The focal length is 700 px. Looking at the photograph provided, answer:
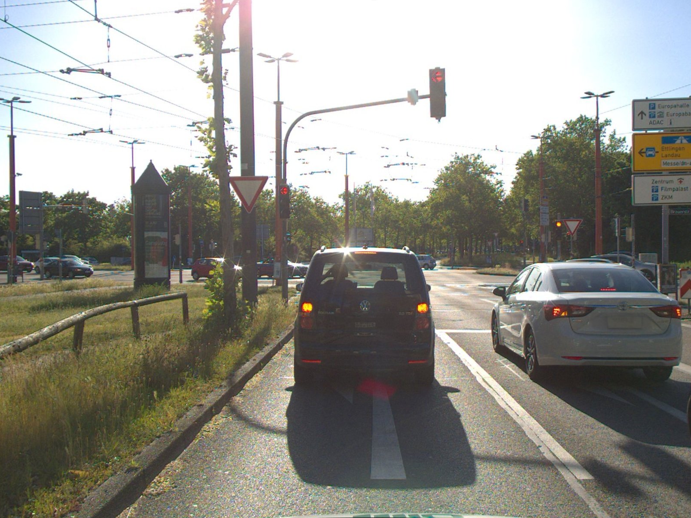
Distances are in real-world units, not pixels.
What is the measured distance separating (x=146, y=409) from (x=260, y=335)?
620cm

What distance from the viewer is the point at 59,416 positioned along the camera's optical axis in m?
5.54

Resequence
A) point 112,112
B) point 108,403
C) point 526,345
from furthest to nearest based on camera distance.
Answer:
point 112,112, point 526,345, point 108,403

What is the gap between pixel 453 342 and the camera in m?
12.7

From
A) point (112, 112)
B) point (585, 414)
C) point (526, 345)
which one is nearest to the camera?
point (585, 414)

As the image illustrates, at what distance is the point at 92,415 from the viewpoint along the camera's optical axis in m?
5.91

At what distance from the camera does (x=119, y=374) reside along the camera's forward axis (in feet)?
24.2

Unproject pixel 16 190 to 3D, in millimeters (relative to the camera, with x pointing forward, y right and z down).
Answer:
(51185, -23737, -4712)

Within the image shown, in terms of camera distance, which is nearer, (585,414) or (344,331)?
(585,414)

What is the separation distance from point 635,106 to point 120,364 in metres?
19.4

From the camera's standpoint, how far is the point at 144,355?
26.3ft

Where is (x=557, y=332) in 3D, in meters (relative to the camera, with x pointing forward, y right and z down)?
(8.23, 2.53, 0.84)

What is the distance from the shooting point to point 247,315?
12792mm

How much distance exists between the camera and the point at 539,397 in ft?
25.0

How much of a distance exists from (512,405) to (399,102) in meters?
11.5

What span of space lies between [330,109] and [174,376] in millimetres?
11222

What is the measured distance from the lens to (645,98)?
72.5ft

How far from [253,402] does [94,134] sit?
1731 centimetres

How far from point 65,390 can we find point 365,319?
11.5ft

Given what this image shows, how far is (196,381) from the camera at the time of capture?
7.69 metres

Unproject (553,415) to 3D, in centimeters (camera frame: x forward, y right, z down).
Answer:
(689, 208, 148)

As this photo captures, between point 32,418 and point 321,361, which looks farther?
point 321,361
